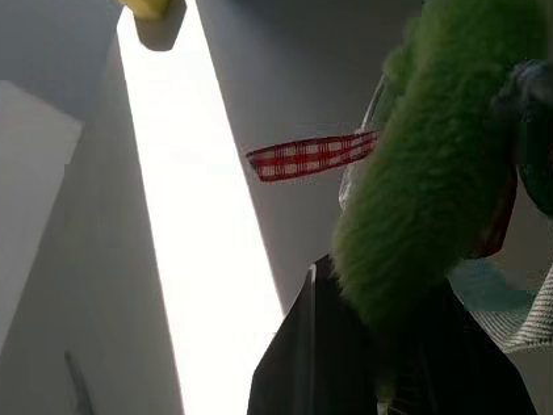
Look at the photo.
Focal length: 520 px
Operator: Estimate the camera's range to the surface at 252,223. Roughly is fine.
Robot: In this image, the depth of the surface at 252,223 is roughly 33 cm.
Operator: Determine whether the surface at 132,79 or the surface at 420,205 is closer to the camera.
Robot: From the camera's viewpoint, the closer of the surface at 132,79 and the surface at 420,205 is the surface at 420,205.
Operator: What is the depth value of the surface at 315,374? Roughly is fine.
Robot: Looking through the camera, the surface at 315,374 is about 6 cm away.
